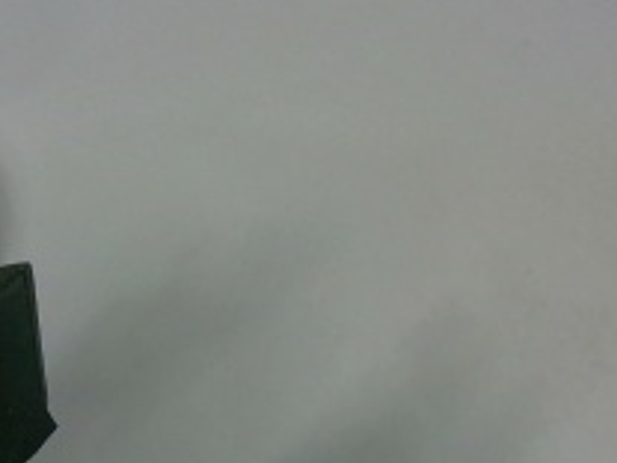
Comparing point x=384, y=402 with point x=99, y=138, the object at greater depth is point x=99, y=138.
Along the camera's viewing axis, point x=25, y=188 is 217 mm out.
From the lens, point x=390, y=425 is about 183 mm away.
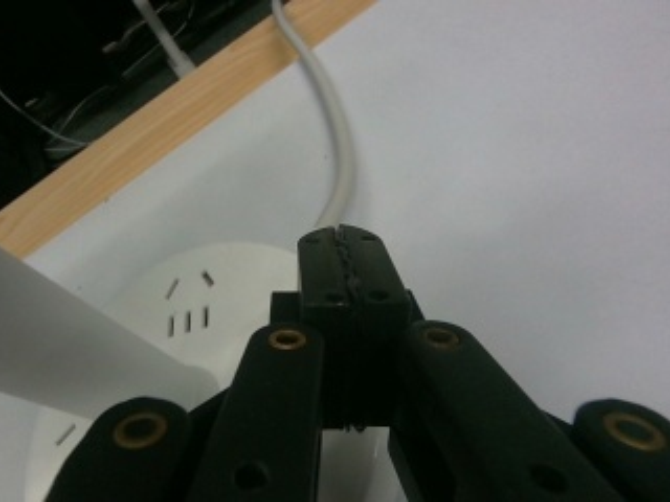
Comparing point x=522, y=164 with point x=195, y=151, the object at greater depth is point x=195, y=151.
Along the camera's viewing axis, point x=616, y=164 is 166 mm out.
From the lens, point x=553, y=82 is about 192 mm away.
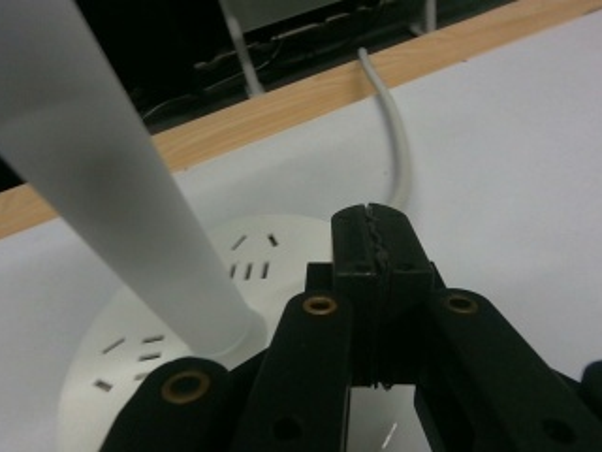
Comparing point x=499, y=34 with point x=185, y=89, the object at greater depth is point x=185, y=89.
Along the camera's viewing axis, point x=522, y=315 is 145 mm out.
From the lens, point x=19, y=358 is about 192 mm away.
